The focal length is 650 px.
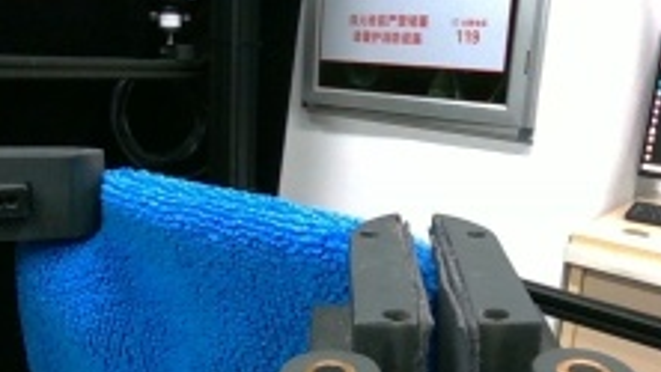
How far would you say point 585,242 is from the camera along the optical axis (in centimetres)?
127.8

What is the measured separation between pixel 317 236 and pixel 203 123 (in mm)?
1430

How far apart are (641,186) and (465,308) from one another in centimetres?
174.4

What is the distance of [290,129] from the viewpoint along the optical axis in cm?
176.6

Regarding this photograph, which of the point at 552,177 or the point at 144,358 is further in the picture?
the point at 552,177

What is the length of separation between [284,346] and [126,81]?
136.9cm

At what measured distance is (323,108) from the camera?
1.670 m

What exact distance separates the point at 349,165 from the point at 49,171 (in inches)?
57.84

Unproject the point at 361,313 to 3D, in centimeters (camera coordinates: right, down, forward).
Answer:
(0.4, 1.7, 8.2)

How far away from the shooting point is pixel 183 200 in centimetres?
17.0

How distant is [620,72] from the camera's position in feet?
4.568

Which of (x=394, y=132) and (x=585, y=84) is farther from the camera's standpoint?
(x=394, y=132)

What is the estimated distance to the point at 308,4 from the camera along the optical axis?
5.402 ft

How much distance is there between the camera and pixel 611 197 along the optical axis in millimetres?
1485

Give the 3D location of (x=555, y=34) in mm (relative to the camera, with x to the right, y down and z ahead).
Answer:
(442, -296, 1268)

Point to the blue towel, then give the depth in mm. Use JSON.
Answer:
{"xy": [177, 331], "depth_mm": 167}

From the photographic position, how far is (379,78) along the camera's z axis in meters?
1.537

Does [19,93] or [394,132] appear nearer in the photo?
[19,93]
